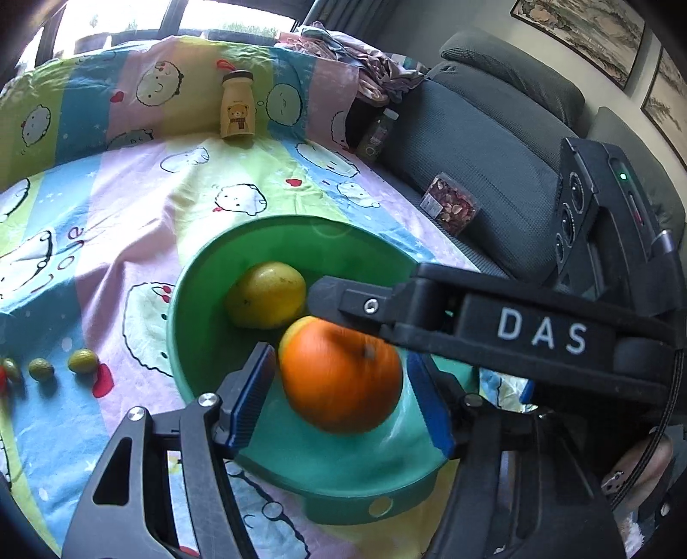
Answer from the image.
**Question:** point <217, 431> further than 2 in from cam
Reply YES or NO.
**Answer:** YES

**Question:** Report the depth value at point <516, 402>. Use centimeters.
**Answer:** Looks like 28.9 cm.

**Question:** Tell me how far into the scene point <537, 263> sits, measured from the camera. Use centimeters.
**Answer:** About 52.1 cm from the camera.

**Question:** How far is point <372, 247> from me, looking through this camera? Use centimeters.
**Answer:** Its depth is about 23.2 cm.

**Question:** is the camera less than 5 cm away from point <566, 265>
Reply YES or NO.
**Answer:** NO

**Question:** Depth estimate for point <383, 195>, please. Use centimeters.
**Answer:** It's roughly 52.7 cm from the lens.

